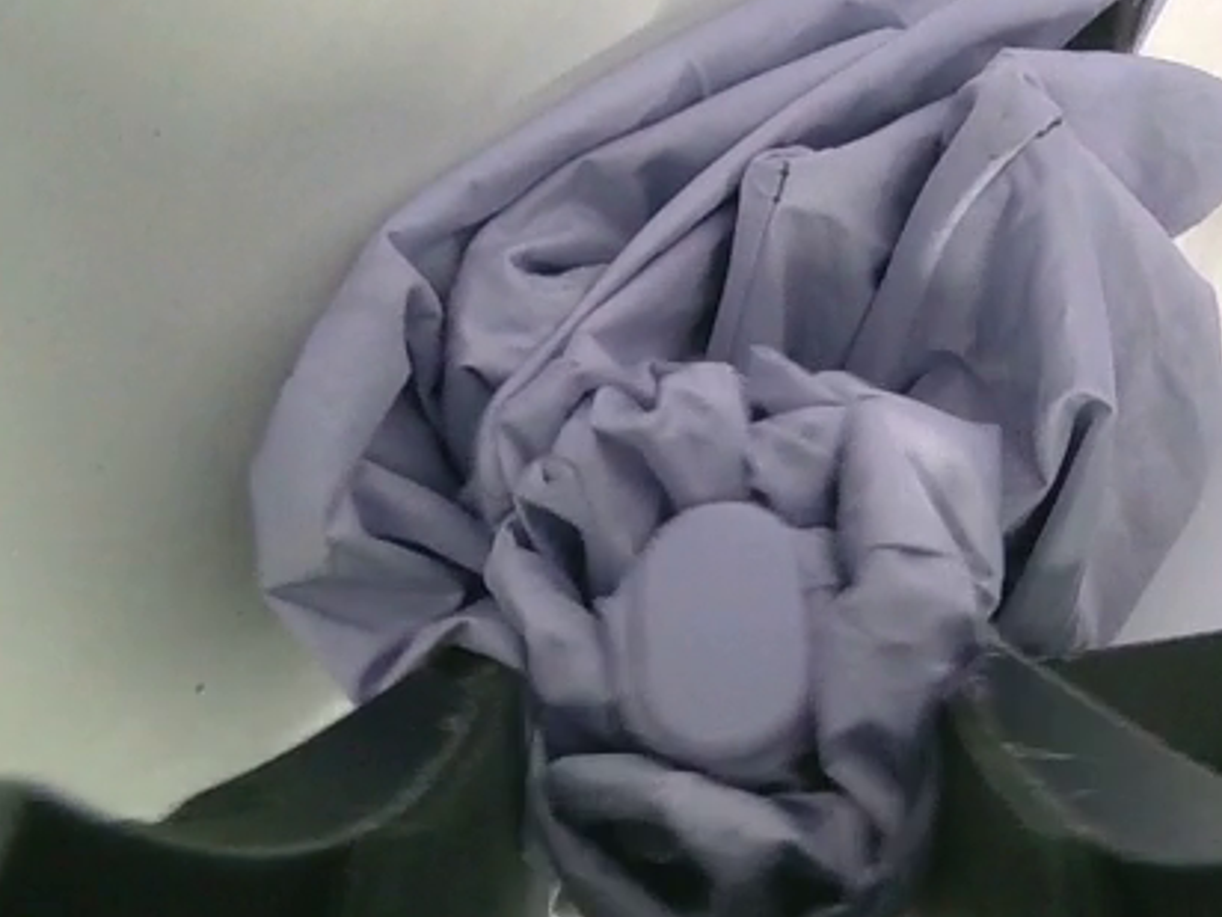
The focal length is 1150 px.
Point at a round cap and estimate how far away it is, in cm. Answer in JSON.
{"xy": [716, 624], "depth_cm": 10.6}
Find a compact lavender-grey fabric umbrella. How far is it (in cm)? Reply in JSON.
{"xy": [769, 416], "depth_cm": 11.7}
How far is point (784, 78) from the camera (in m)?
0.148
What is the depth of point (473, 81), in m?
0.116
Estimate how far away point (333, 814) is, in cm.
7.3
